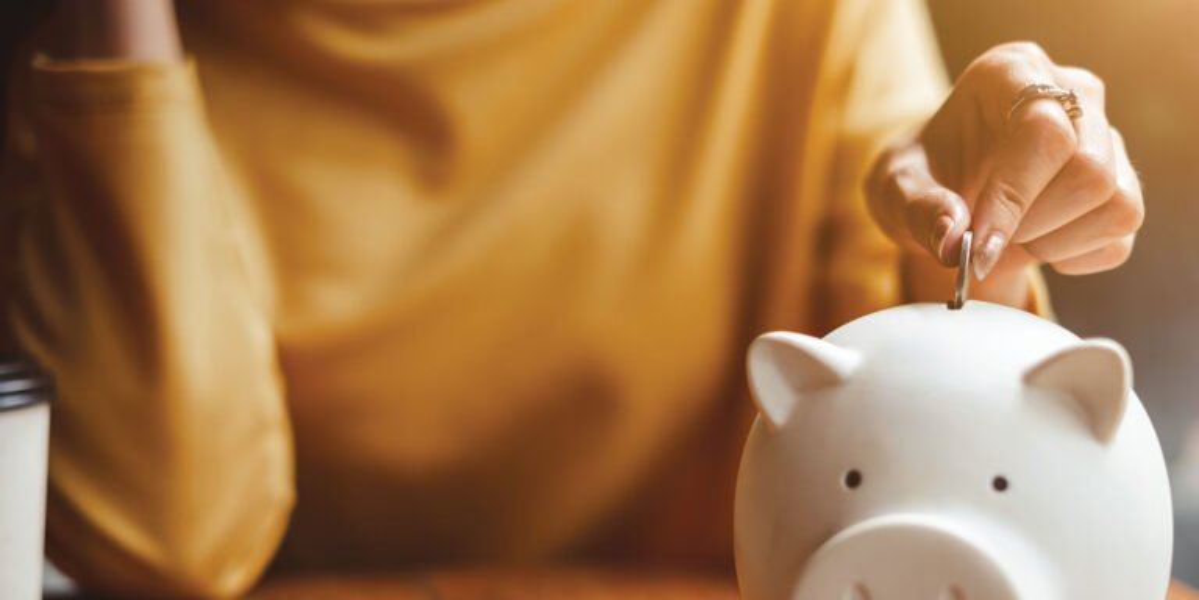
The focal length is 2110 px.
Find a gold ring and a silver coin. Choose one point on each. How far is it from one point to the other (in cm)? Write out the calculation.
Gold ring: pixel (1046, 94), depth ~ 68.1 cm
Silver coin: pixel (962, 272), depth ~ 63.7 cm
Gap across the image ~ 6.7 cm
Depth gap = 68.1 - 63.7 = 4.4 cm
Distance = sqrt(gap across the image**2 + depth gap**2) = sqrt(6.7**2 + 4.4**2) = 8.0 cm
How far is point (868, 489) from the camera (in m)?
0.596
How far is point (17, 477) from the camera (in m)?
0.737
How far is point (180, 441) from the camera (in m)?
0.856
